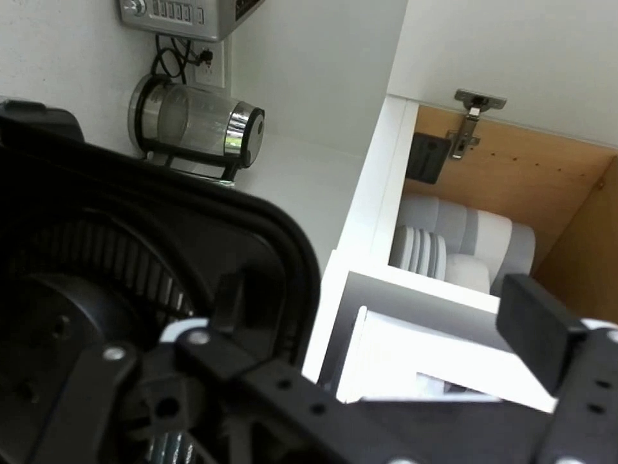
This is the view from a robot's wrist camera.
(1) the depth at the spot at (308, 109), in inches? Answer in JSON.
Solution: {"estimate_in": 48.0}
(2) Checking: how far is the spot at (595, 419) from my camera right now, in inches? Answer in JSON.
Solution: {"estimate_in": 3.3}
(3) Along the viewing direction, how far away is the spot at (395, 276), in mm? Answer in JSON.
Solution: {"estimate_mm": 410}
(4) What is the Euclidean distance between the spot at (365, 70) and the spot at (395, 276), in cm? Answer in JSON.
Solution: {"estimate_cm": 83.1}
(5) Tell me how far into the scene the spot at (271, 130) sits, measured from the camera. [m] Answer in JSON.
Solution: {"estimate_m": 1.279}
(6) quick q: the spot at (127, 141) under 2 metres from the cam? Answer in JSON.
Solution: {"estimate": true}
